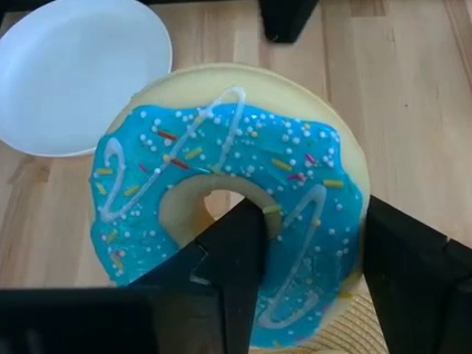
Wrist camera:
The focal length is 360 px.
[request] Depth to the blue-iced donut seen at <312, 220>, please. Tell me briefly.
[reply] 8.8 centimeters.
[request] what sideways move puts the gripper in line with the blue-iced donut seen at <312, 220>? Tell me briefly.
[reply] About 0.3 centimeters left.
